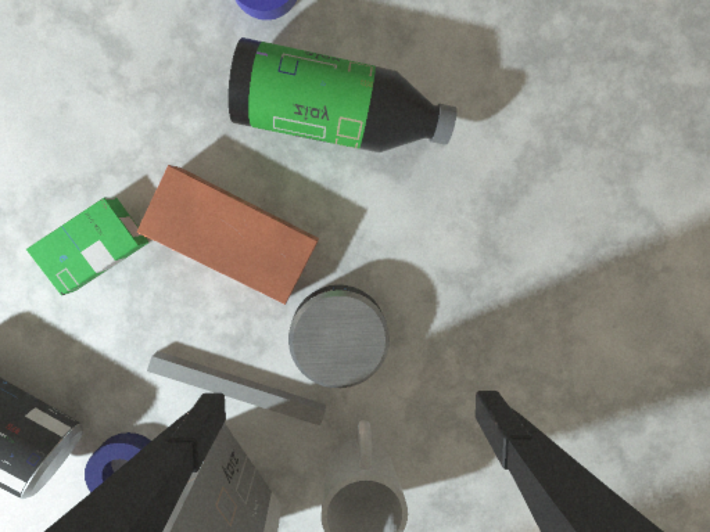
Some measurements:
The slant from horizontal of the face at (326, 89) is 2 degrees.
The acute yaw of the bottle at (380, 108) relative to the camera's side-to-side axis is 11 degrees.
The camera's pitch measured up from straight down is 8 degrees.
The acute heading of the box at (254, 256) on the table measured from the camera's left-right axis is 27 degrees.
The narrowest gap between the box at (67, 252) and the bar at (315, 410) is 8.2 cm.
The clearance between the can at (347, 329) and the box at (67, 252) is 13.9 cm.
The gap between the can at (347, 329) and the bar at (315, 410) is 2.8 cm.
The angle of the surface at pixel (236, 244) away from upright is 90 degrees.
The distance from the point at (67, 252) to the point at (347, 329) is 23.5 cm.
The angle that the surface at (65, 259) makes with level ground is 0 degrees.
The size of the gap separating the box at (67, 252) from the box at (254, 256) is 0.8 cm.
